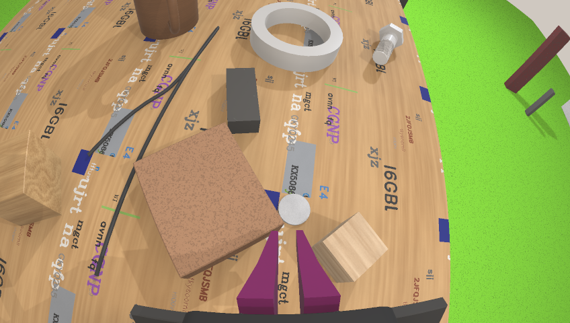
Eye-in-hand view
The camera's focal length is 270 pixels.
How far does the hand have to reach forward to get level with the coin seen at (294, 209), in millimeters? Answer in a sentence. The coin seen at (294, 209) lies ahead of the gripper tips, along the gripper axis, by 45 mm.
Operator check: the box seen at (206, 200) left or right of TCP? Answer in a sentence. To reach the box seen at (206, 200), the hand has to go left.
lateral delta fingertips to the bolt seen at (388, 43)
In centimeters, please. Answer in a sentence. Seen from the wrist camera, the bolt seen at (388, 43) is offset from the fingertips by 12.7 cm right.
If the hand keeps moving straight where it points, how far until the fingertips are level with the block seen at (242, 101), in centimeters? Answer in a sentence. Along the tool axis, the block seen at (242, 101) sits beyond the tool tip by 8.6 cm.
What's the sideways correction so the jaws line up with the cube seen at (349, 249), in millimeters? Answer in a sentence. The side offset from the fingertips to the cube seen at (349, 249) works out to 41 mm right.
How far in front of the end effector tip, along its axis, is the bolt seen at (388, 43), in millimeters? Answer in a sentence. Moving straight along its axis, the tool tip reaches the level of the bolt seen at (388, 43) after 179 mm.
